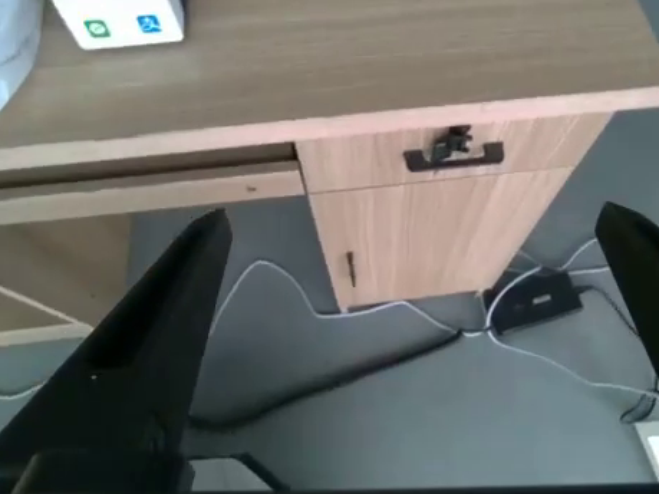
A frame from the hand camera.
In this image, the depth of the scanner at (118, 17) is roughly 15.9 inches.
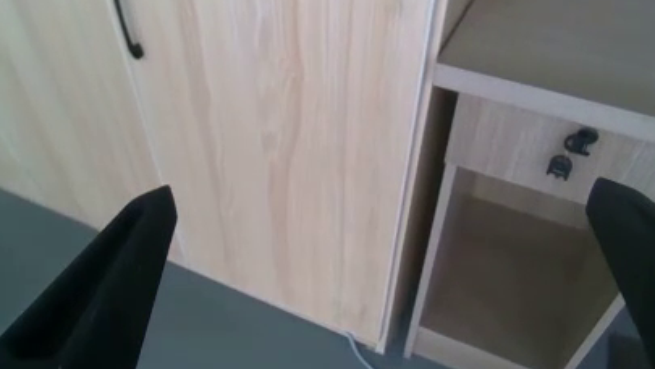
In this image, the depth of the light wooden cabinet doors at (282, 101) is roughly 28.1 inches.
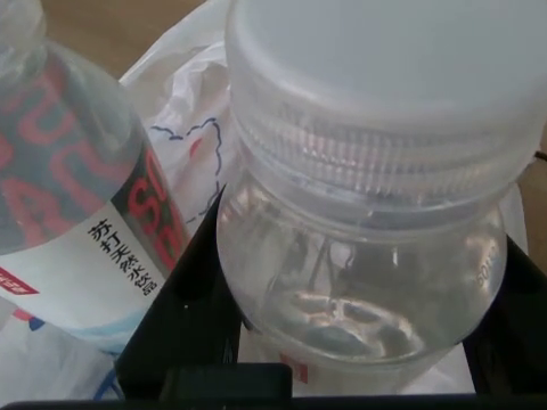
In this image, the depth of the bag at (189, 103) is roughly 8.5 inches.
